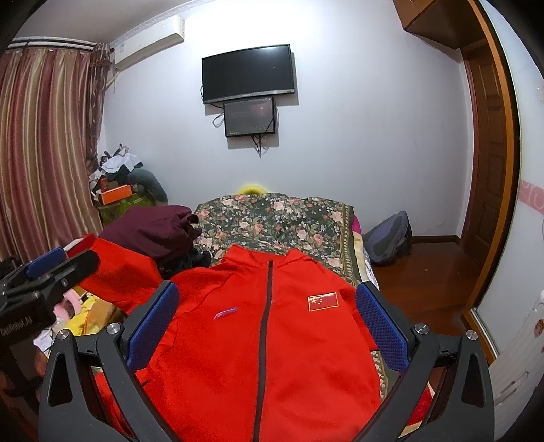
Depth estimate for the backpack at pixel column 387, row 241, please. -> 133cm
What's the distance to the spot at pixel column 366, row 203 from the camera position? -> 155cm
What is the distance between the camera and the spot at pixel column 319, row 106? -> 133cm
